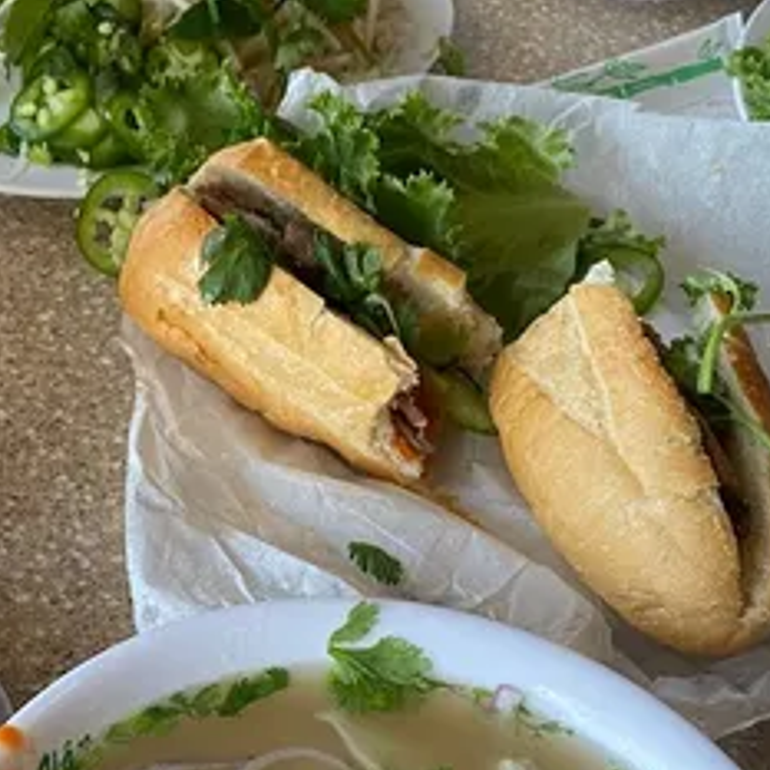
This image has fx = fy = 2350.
- the banh mi sandwich at column 655, row 467 camera distance: 0.60 m
- range delta the plate of fresh herbs at column 147, row 11 minus the point at column 371, row 239: 0.14 m
- camera-to-white plate at column 31, row 180 distance: 0.75 m
- sensor-to-point at column 18, row 21 distance: 0.76 m
- the point at column 166, row 540 camera distance: 0.62 m
- the point at column 520, row 166 depth from viewpoint: 0.69 m
- line length the white plate at column 31, row 180 to the banh mi sandwich at column 655, row 467: 0.25 m
- 3D dist the plate of fresh herbs at column 147, row 11 to the point at column 166, row 540: 0.24 m
